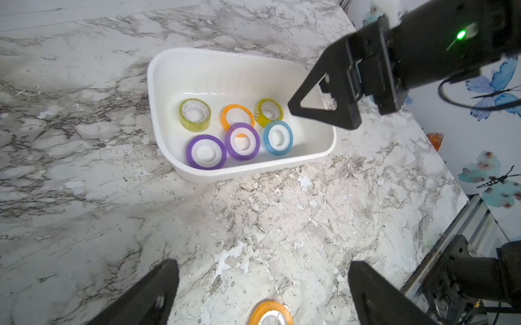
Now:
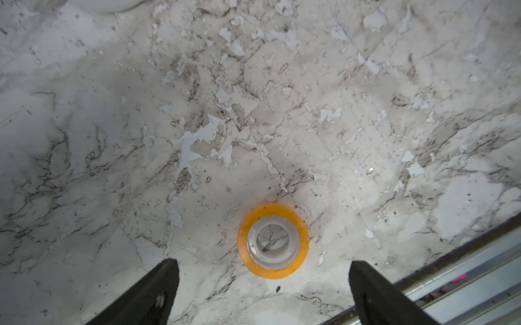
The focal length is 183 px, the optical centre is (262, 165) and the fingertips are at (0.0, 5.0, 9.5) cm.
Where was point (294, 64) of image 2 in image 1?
[282, 217]
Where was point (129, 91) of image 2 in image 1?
[194, 222]
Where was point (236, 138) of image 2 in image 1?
[252, 256]
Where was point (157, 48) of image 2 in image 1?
[216, 201]
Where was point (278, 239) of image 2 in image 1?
out of view
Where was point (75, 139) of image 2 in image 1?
[147, 250]
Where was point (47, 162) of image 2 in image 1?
[117, 268]
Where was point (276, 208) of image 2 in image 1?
[274, 305]
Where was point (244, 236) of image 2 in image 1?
out of view
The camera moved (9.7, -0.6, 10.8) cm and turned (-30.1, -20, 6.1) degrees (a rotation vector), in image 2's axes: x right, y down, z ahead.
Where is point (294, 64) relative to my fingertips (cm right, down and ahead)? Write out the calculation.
In image 1: (282, 217)
Lens distortion: small
With the camera's turn undone = (282, 217) rotated by (30.1, 20, -6.1) degrees = (354, 111)
Shift in x = 354 - 294 = 60 px
Pixels from centre = 354 - 262 = 92 px
Depth = (focal length * move right - pixels from centre * move ahead) / shift = (183 * 9.7 - 92 * 10.8) / 60 = (1775.1 - 993.6) / 60 = 781.5 / 60 = 13.0 cm
Right of the camera ≈ 2.3 cm
Down from the camera ≈ -6.7 cm
Offset = (right, down, depth) - fingertips = (2.3, -6.7, 13.0) - (0.0, 5.0, 9.5) = (2.3, -11.7, 3.5) cm
Is that point where the fingertips would close? no
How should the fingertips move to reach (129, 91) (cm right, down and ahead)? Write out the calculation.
In image 1: (194, 222)
Lens distortion: small
With the camera's turn undone = (194, 222) rotated by (30.1, 20, -6.1) degrees = (264, 125)
Shift in x = 264 - 129 = 135 px
Pixels from centre = 264 - 262 = 2 px
Depth = (focal length * move right - pixels from centre * move ahead) / shift = (183 * 9.7 - 2 * 10.8) / 135 = (1775.1 - 21.6) / 135 = 1753.5 / 135 = 13.0 cm
Right of the camera ≈ -9.5 cm
Down from the camera ≈ -5.0 cm
Offset = (right, down, depth) - fingertips = (-9.5, -5.0, 13.0) - (0.0, 5.0, 9.5) = (-9.5, -10.0, 3.5) cm
Is that point where the fingertips would close? no
